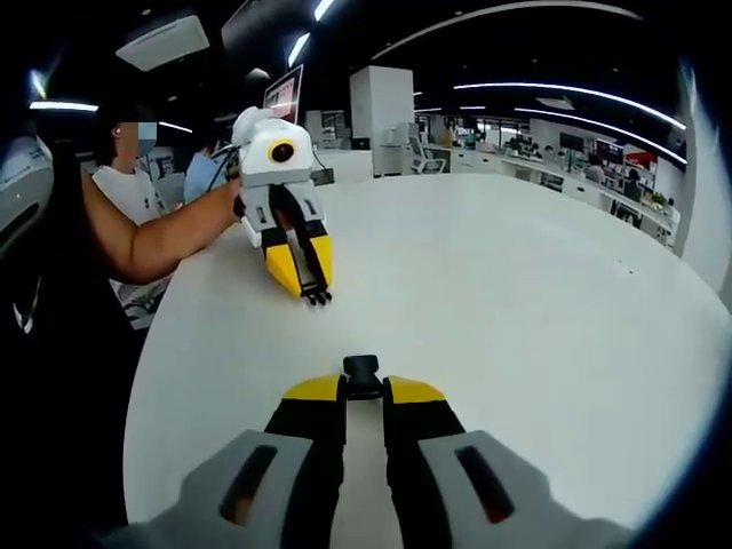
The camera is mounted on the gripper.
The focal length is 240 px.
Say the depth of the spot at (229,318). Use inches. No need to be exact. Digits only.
8
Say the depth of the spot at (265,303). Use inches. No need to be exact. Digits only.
8
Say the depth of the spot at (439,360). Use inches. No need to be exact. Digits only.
6
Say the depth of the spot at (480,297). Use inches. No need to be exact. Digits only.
8
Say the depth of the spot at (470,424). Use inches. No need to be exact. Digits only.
4
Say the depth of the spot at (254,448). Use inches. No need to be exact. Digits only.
2
